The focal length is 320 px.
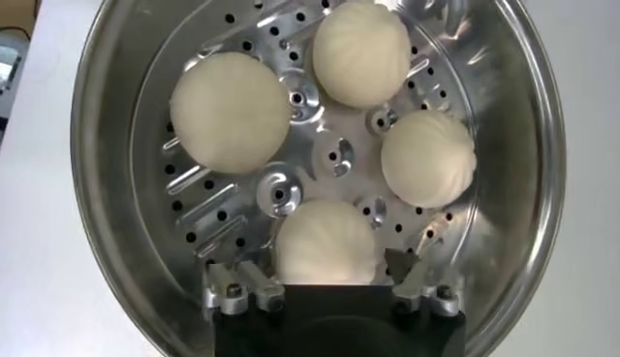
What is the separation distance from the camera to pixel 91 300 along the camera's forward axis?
0.32 metres

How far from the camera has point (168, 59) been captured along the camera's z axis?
20.8 centimetres

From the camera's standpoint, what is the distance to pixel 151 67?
0.20 metres

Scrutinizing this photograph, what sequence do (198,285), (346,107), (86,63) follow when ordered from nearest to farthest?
(86,63)
(198,285)
(346,107)

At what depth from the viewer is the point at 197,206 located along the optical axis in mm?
218

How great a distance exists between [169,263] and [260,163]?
0.09 metres

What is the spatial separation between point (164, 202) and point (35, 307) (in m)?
0.23

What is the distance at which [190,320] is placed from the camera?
204 mm

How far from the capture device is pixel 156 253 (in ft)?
0.64

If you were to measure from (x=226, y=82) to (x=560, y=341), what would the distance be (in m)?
0.55

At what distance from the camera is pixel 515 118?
0.746 feet

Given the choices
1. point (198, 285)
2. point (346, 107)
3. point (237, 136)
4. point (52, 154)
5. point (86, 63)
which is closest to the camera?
point (86, 63)

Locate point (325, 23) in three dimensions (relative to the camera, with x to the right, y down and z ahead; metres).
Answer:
(0.008, -0.110, 0.223)

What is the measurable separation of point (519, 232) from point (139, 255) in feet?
0.82

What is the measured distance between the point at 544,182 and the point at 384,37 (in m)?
0.14

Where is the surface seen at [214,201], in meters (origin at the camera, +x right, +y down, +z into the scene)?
(-0.069, 0.015, 0.222)

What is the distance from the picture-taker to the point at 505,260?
20.8 centimetres

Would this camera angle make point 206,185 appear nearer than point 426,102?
Yes

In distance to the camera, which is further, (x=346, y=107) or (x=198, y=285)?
(x=346, y=107)

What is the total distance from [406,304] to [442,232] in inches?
5.52

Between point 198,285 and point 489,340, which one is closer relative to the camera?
point 489,340

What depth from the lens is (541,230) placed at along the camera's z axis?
0.663 ft

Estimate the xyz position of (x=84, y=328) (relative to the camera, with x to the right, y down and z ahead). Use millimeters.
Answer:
(-233, 151, 320)
